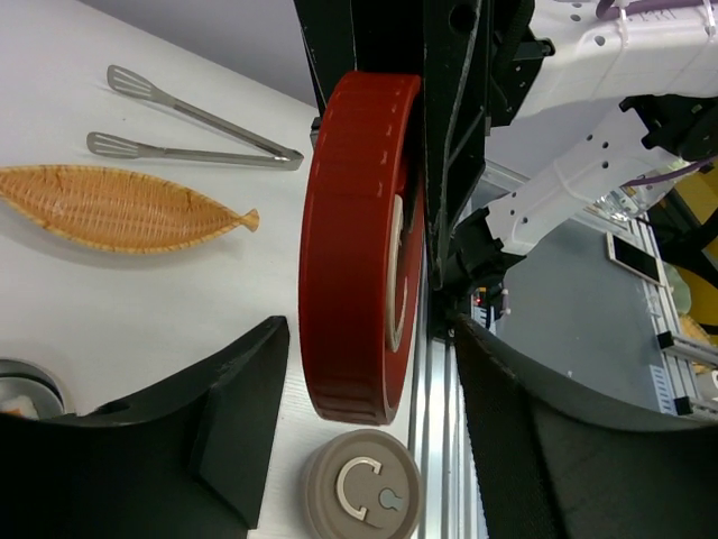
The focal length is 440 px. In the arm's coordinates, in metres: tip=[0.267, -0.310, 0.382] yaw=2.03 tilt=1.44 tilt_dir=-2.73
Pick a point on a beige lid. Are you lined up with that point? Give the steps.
Beige lid: pixel (365, 494)
Going straight down, the gripper lands at: (232, 468)
Error right in the image ≈ 0.122 m
Error up in the image ≈ -0.022 m
Image right, in the arm's axes = (cos(yaw), sin(yaw)) = (cos(2.03), sin(2.03)) = (-0.443, 0.896)
Image up, in the arm's axes = (-sin(yaw), cos(yaw)) = (-0.896, -0.443)
Move = error right · image right + error up · image up = 0.122 · (-0.443, 0.896) + (-0.022) · (-0.896, -0.443) = (-0.034, 0.119) m
Goal = tip + move = (0.267, -0.310) + (-0.034, 0.119) = (0.233, -0.191) m
Distance to move = √((-0.034)² + 0.119²) = 0.124 m
Lined up (within 0.02 m)? 0.124 ≥ 0.02, so no
